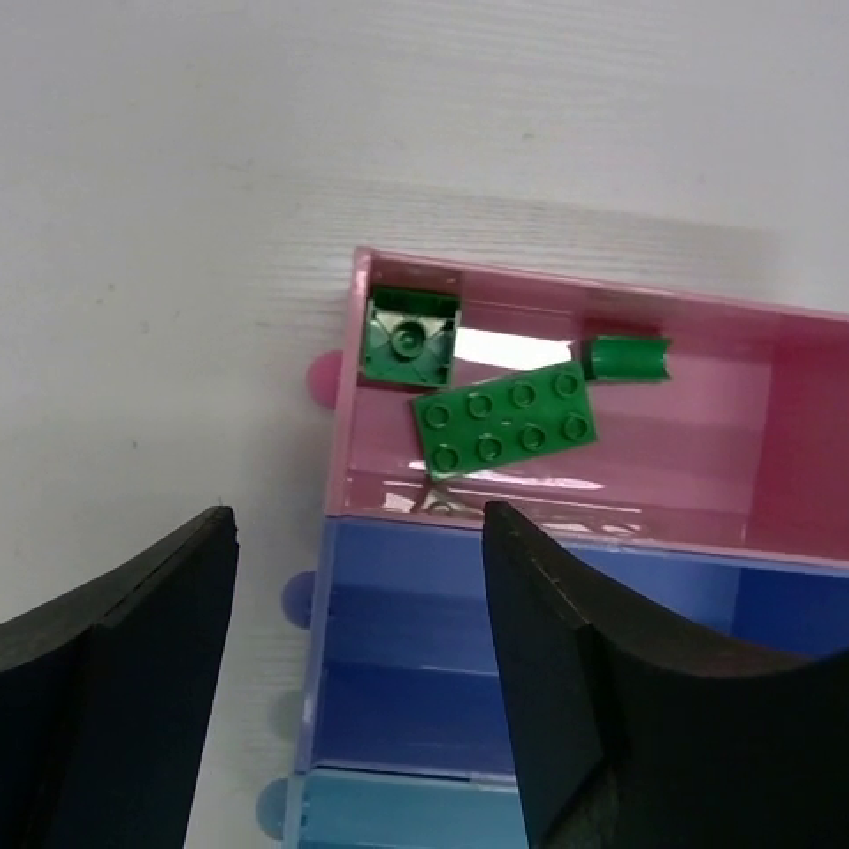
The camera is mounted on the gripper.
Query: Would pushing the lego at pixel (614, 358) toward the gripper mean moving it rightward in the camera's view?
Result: no
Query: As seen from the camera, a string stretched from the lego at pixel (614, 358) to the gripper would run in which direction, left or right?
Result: left
